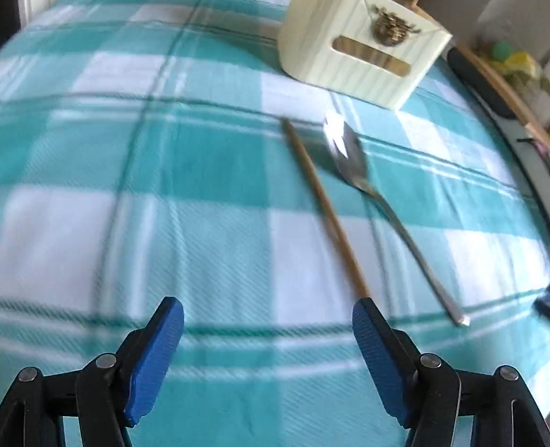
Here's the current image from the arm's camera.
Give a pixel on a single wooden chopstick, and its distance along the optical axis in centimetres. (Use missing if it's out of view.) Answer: (327,210), 20.5cm
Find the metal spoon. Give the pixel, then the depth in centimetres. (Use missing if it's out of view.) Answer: (382,206), 22.7cm
